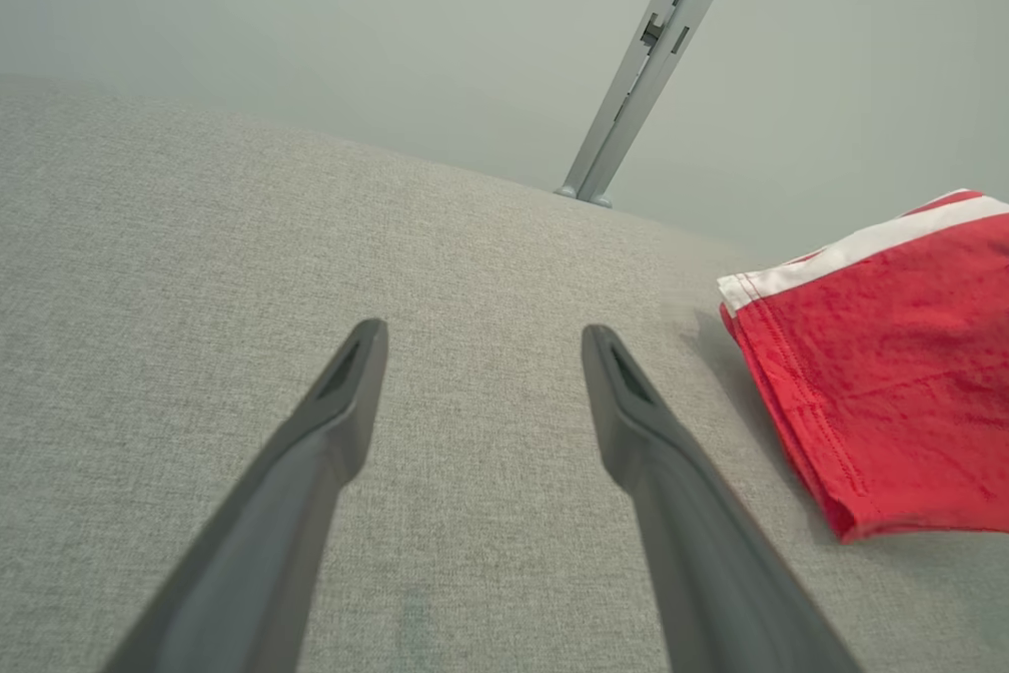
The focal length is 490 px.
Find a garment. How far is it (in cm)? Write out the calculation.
Location: (930, 367)
Edge pixels: (881, 224), (993, 530)
Apparent span = sqrt((993 - 881)^2 + (530 - 224)^2) = 326 px
Real span ≈ 15.3 cm
Distance = focal length * real span / apparent span = 490 * 15.3 / 326 = 23.0 cm
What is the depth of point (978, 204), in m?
0.231
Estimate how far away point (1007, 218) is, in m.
0.221
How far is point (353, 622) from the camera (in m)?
0.156
